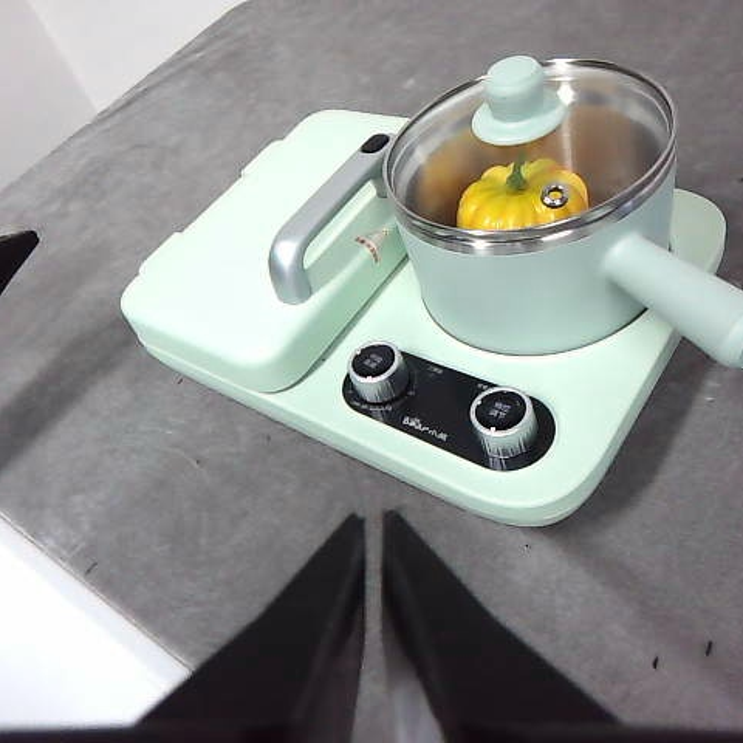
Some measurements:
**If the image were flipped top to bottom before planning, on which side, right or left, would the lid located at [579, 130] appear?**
right

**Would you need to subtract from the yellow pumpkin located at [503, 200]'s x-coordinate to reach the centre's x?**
yes

